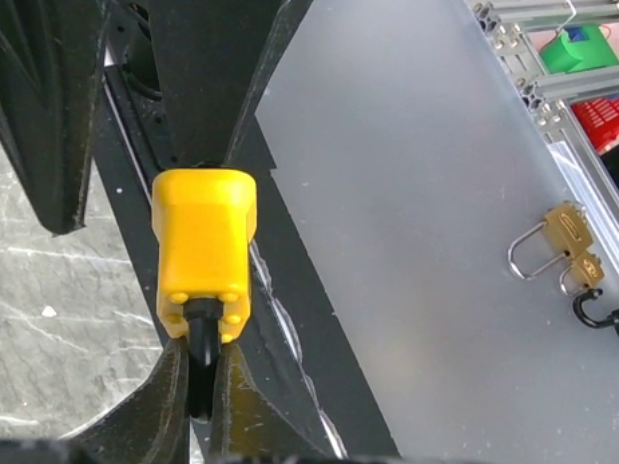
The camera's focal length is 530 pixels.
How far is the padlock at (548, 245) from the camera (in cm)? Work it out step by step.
True span ~ 4.8 cm
Edge pixels: (537, 223), (557, 261)
Span in pixels = sqrt((557 - 537)**2 + (261 - 223)**2) = 43 px
Depth = focal length * true span / span in pixels = 530 * 4.8 / 43 = 59.2 cm
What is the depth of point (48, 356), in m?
0.38
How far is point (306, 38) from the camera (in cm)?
56.3
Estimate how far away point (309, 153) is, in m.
0.51
